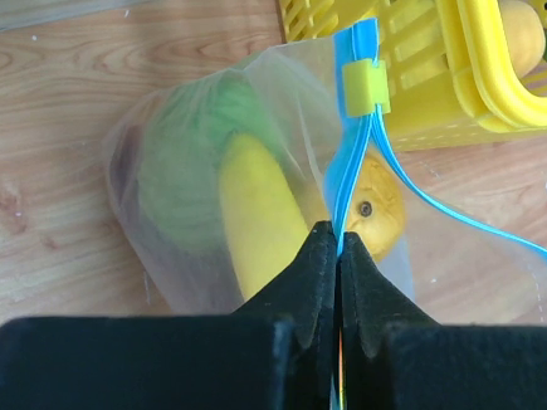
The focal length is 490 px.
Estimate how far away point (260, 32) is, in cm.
41.0
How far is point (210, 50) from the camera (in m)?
0.387
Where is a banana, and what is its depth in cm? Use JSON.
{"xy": [259, 228], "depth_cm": 20.4}
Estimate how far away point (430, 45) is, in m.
0.226
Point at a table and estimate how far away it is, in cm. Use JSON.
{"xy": [29, 184], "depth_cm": 31.2}
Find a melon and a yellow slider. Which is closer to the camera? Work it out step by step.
Melon: pixel (186, 164), depth ≈ 23.7 cm
Yellow slider: pixel (364, 91), depth ≈ 12.4 cm
Depths: 12.4 < 23.7
Closer to the camera: yellow slider
